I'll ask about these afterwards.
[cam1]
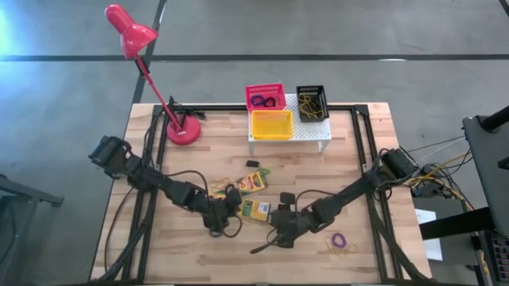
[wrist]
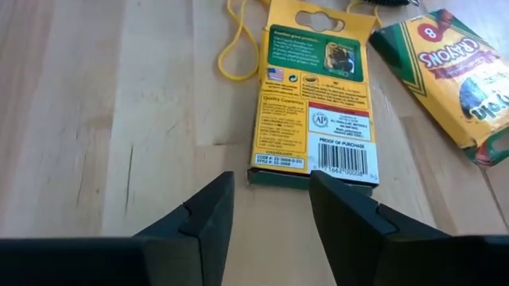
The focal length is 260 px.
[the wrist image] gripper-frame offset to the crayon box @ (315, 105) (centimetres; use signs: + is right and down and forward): (2.5, -2.4, 5.1)
